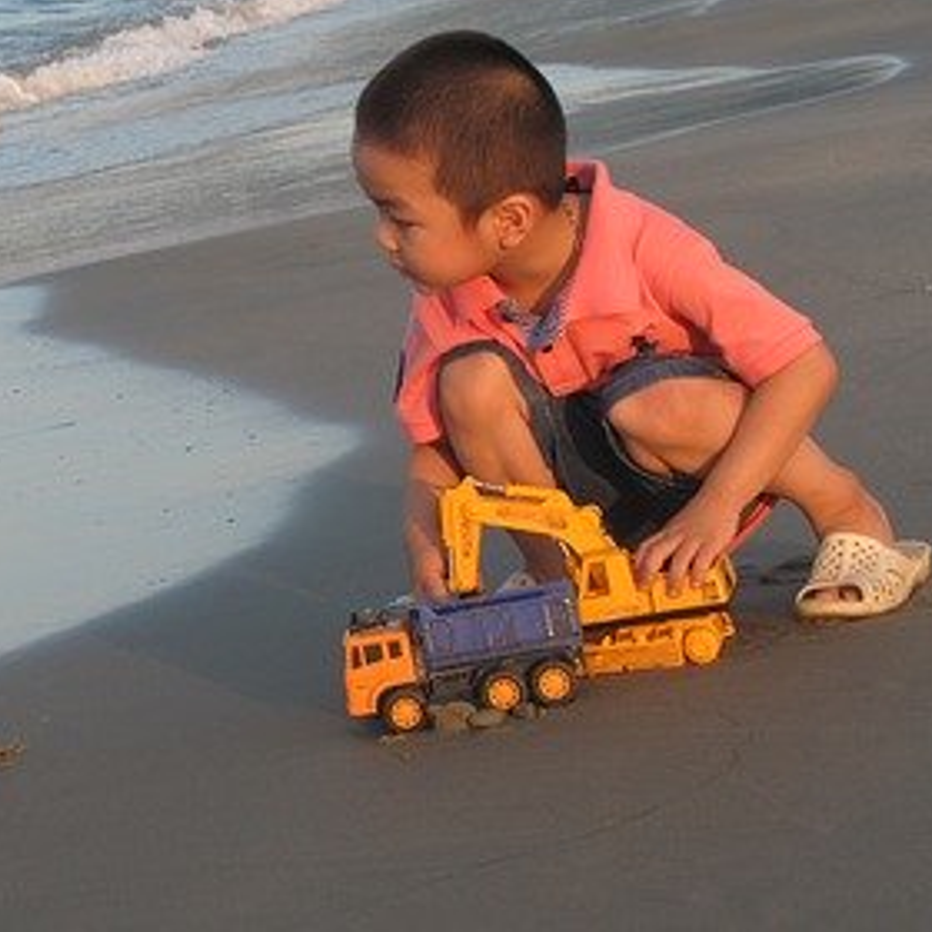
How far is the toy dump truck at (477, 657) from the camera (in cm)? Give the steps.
Edge pixels: (342, 678), (583, 642)
Physical size ≈ 32.9 cm
Apparent size = √((583 − 342)² + (678 − 642)²) = 244 px
Focal length ≈ 2640 px
Distance from the camera = focal length × physical size ÷ apparent size = 2640 × 32.9 ÷ 244 = 356.0 cm
